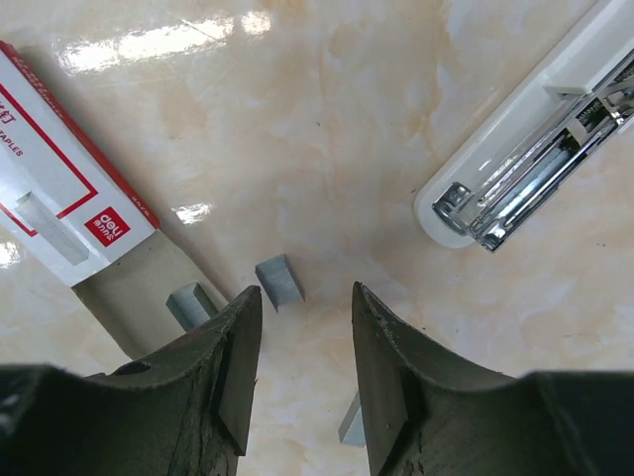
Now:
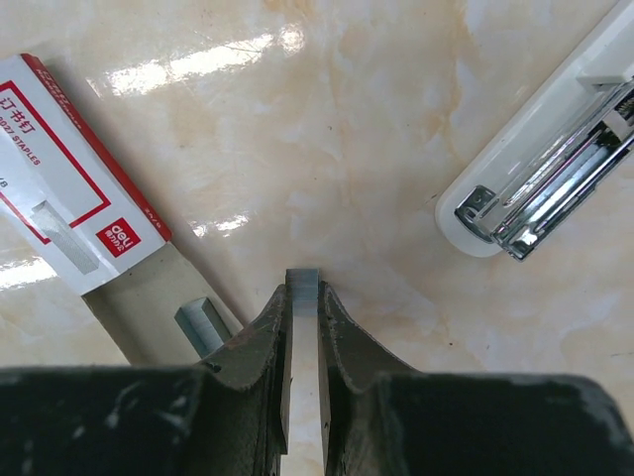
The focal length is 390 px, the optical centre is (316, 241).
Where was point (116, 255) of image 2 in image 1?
[106, 244]
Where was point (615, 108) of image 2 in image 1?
[577, 116]
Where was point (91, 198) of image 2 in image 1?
[78, 188]
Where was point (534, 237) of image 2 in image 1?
[503, 231]
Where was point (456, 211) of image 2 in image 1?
[433, 206]
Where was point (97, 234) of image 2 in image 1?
[86, 224]
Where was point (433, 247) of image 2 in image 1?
[411, 238]
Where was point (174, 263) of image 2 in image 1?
[163, 250]
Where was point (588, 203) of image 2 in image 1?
[549, 200]
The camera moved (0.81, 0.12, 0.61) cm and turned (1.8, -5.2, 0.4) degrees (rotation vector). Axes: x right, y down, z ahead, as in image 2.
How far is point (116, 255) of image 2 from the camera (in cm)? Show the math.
In image 1: (106, 244)
Lens distortion: small
Without the rotation = (106, 244) rotated by (-1.8, 5.2, -0.4) degrees = (150, 257)
Disparity in x = 150 - 116 = 34 px
Pixels from centre = 150 - 316 = -166 px
Depth = (focal length * move right - pixels from centre * move ahead) / disparity = (390 * 0.81 - (-166) * 0.61) / 34 = (315.9 - (-101.26)) / 34 = 417.16 / 34 = 12.3 cm
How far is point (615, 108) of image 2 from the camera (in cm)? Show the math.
In image 1: (577, 116)
Lens distortion: small
Without the rotation = (577, 116) rotated by (-1.8, 5.2, -0.4) degrees = (628, 119)
Disparity in x = 628 - 615 = 13 px
Pixels from centre = 628 - 316 = 312 px
Depth = (focal length * move right - pixels from centre * move ahead) / disparity = (390 * 0.81 - 312 * 0.61) / 13 = (315.9 - 190.32) / 13 = 125.58 / 13 = 9.7 cm
